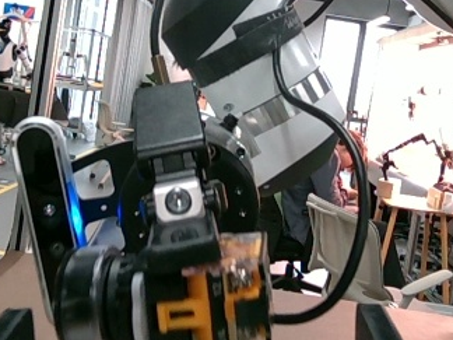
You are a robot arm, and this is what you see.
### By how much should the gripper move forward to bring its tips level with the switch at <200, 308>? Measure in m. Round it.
0.05 meters

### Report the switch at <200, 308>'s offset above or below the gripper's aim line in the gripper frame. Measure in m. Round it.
down by 0.02 meters

